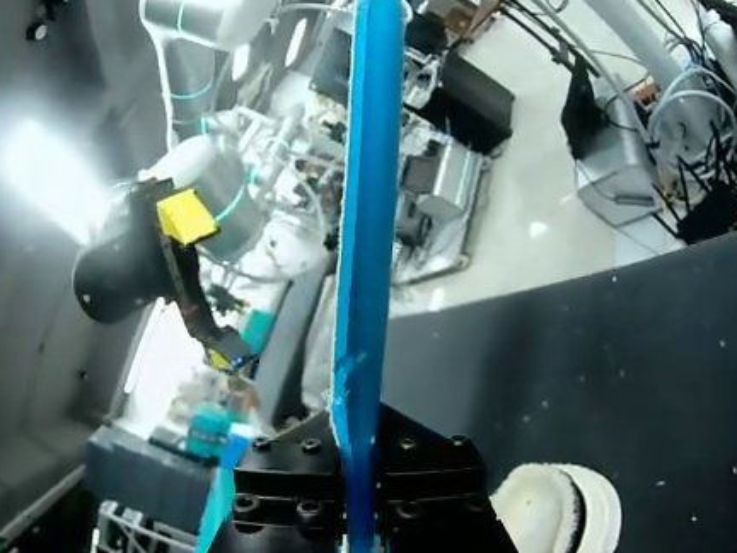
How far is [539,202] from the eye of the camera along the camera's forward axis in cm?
146.9

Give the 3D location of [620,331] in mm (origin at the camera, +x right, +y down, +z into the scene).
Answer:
(163, 35, 190)

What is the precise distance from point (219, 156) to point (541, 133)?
1.75m

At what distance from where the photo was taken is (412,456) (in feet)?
0.25

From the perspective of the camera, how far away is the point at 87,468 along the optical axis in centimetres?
124.5

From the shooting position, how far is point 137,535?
2.71 metres

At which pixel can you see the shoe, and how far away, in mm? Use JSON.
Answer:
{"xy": [563, 526], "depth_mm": 119}

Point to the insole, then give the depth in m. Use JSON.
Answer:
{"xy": [365, 200], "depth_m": 0.073}

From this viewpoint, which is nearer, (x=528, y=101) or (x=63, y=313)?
(x=528, y=101)

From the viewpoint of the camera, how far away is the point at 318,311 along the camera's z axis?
1.30 m

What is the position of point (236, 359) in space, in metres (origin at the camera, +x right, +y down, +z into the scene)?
(-0.089, 0.056, 0.227)

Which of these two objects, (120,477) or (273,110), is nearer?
(120,477)

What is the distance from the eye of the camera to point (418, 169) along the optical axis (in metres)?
1.95

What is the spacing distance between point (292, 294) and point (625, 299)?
191.6cm

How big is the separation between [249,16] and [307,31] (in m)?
5.45

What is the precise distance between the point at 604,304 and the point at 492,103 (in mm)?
2106

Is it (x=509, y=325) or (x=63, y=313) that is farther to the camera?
(x=63, y=313)

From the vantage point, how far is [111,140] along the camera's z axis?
2618 millimetres

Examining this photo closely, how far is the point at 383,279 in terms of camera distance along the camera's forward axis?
76 mm
